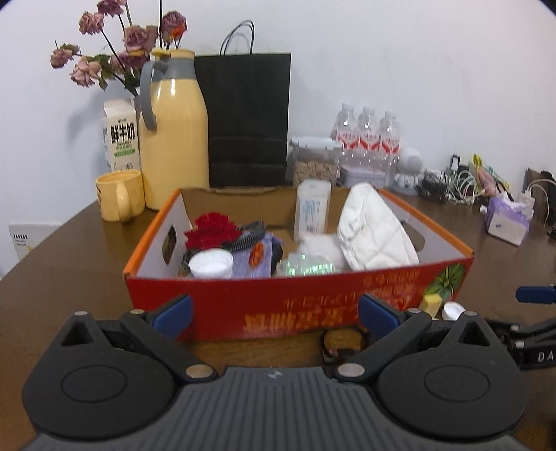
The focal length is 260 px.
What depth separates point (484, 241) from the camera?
0.410 m

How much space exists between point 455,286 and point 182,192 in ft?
1.234

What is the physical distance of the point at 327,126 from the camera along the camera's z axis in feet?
2.141

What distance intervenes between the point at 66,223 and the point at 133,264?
387 mm

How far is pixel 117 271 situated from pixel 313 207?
0.268m

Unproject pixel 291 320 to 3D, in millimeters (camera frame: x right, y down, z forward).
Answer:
(12, 71, 200)

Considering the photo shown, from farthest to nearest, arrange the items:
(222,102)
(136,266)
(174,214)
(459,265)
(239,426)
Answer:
1. (222,102)
2. (174,214)
3. (459,265)
4. (136,266)
5. (239,426)

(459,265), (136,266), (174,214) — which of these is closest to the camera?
(136,266)

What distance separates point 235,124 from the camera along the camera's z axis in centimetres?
54.3

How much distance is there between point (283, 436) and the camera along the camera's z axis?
0.126ft

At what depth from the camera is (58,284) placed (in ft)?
0.783

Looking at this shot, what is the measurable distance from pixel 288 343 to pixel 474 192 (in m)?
0.781

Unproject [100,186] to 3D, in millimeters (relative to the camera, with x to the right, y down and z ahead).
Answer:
(-316, -82, 384)

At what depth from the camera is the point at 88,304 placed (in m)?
0.222

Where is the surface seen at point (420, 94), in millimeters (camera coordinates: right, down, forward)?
(430, -410, 606)

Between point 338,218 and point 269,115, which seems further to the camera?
point 269,115

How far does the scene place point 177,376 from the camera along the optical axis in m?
0.057

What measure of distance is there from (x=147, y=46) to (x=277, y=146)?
0.371m

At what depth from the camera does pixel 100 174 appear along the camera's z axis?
66.5cm

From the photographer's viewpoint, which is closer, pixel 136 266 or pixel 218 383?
pixel 218 383

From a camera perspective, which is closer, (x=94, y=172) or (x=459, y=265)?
(x=459, y=265)

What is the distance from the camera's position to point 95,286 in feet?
0.823

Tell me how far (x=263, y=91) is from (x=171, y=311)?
52.8 cm
